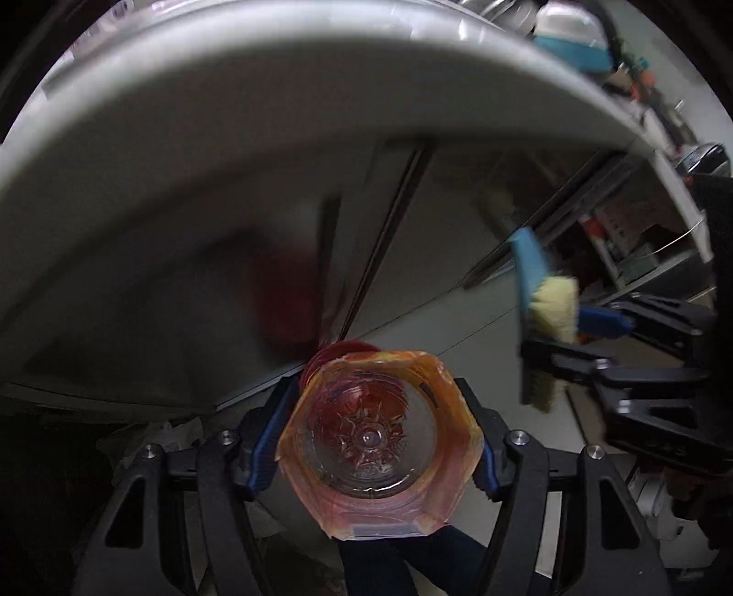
Measured from the camera, pixel column 184, row 171 is 6.8 cm away.
Measured from the camera, pixel column 466, row 88 is 8.8 cm away.
Measured from the camera, pixel column 280, row 118 is 7.0 cm away.
Measured from the camera, pixel column 514, row 332 is 93.3 cm away.
Measured from the camera, pixel column 334, row 206 is 16.1 cm away.
